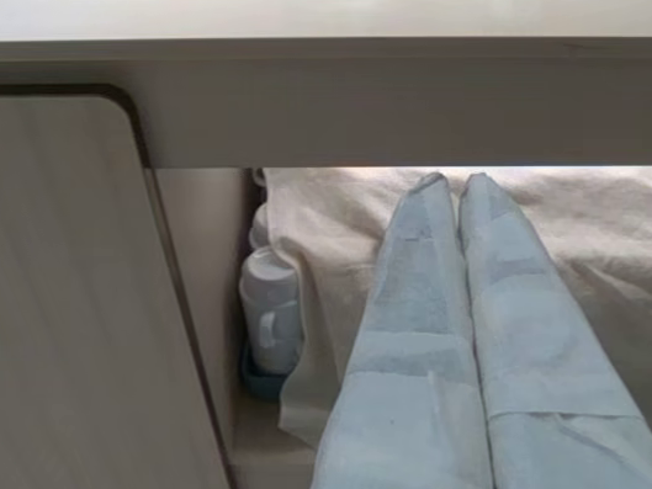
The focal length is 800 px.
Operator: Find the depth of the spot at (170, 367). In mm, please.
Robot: about 716mm
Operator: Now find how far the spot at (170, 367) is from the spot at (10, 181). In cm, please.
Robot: about 22.0cm
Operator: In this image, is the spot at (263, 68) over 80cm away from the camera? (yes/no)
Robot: no
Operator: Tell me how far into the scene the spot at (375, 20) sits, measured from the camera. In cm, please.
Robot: about 51.1cm
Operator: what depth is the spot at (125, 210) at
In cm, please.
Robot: about 59.3cm
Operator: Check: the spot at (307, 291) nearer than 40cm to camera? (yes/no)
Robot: no
